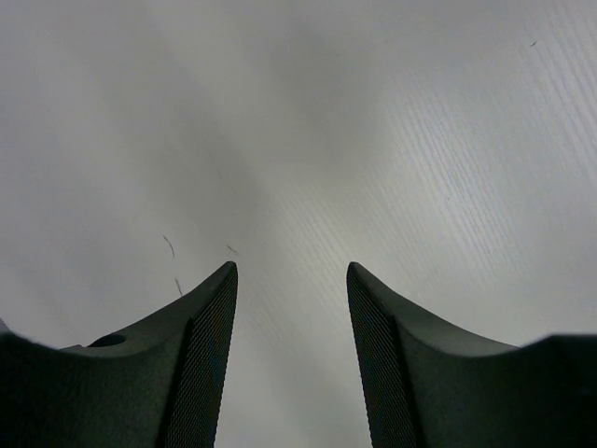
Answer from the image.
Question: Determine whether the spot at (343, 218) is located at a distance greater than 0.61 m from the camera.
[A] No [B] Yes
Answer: [A] No

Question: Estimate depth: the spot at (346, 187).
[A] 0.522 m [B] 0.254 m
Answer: [B] 0.254 m

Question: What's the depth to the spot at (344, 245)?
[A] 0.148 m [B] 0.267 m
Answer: [B] 0.267 m

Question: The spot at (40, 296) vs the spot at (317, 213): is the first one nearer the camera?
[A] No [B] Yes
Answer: [A] No

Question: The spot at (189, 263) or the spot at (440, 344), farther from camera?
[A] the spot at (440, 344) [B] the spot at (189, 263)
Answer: [B] the spot at (189, 263)

